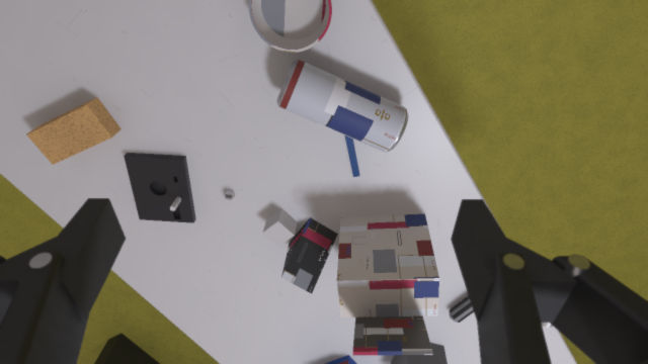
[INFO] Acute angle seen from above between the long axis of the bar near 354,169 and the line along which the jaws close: 78 degrees
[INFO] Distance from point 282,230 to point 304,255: 4.4 cm
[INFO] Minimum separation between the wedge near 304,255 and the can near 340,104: 14.5 cm
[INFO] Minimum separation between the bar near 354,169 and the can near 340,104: 1.2 cm
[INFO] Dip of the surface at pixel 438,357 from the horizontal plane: 90 degrees
